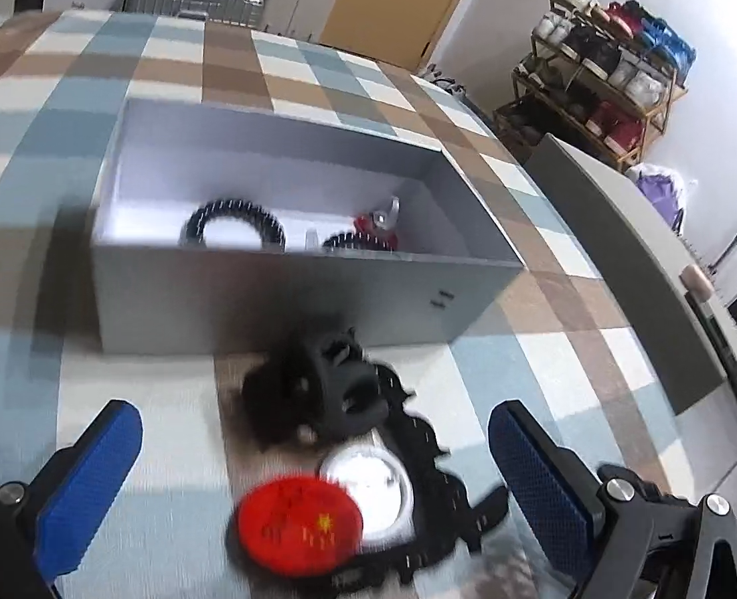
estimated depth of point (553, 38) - 128.3 centimeters.
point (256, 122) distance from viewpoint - 18.2 centimeters.
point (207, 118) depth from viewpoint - 17.0 centimeters.
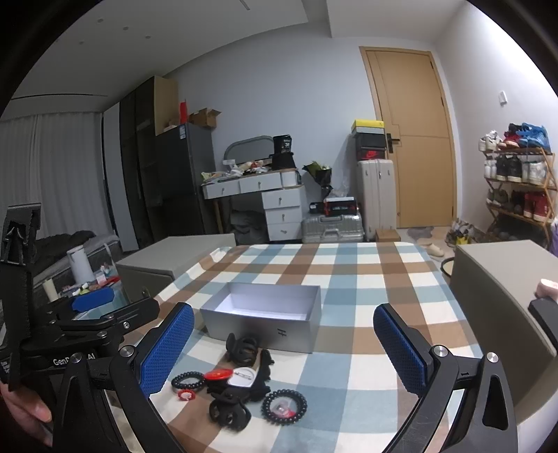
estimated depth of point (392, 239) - 143.5 centimeters.
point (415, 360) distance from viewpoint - 6.2 centimeters.
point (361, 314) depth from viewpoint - 35.2 centimeters.
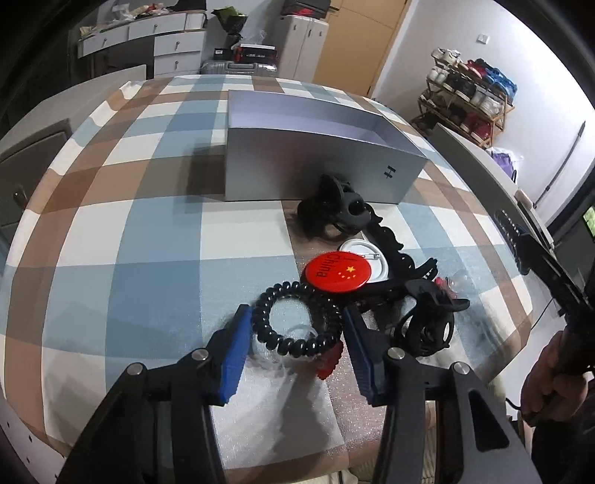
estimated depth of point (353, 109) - 21.6 centimeters.
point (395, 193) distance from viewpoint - 21.3 centimeters.
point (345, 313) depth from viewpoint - 11.1 centimeters.
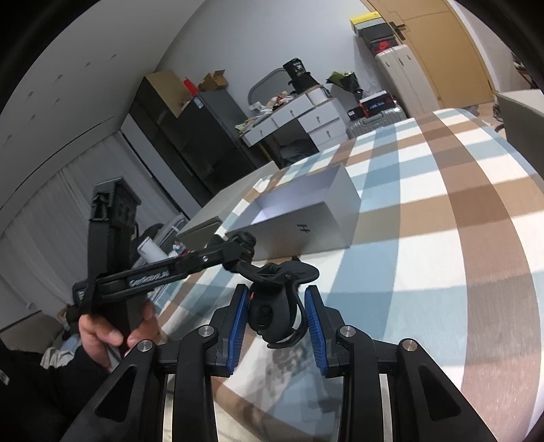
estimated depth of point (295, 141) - 206.1 centimeters.
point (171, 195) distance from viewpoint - 307.2 centimeters.
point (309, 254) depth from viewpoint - 26.3 centimeters.
